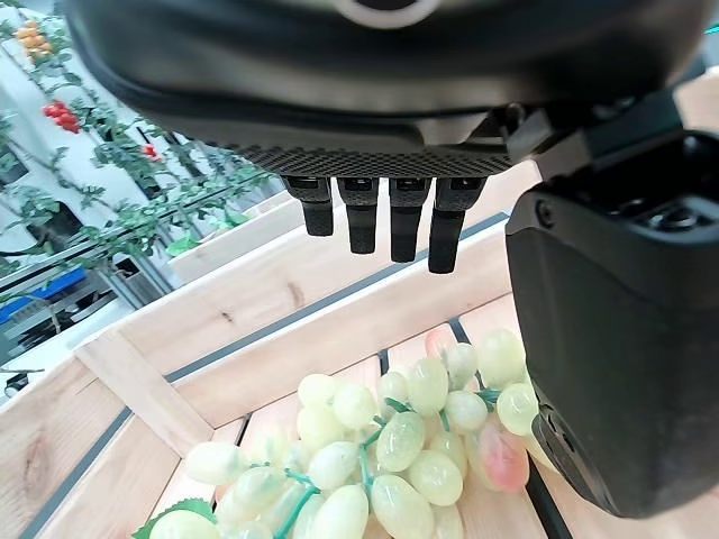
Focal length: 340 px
Prompt: If you measured from the camera, would the surface at (674, 83) or the surface at (556, 358) be closer?
Response: The surface at (674, 83)

Prompt: How far is the surface at (67, 400) from where the picture was taken in centimeters? Round it. Don't use digits.
Response: Twenty-five centimetres

Prompt: Less than 20 centimetres between the lens and the surface at (362, 350)?
Response: No

Prompt: Guess how far the surface at (142, 335) is from the lens. I need it in centimeters. Round it. Don't use digits.
Response: Twenty-eight centimetres

Prompt: Is the surface at (465, 245) more in the foreground than the surface at (298, 189)?
Response: No

Prompt: The surface at (67, 400) is how far from the surface at (674, 83) in centimeters? Round it. Don't use digits.
Response: Thirty-six centimetres

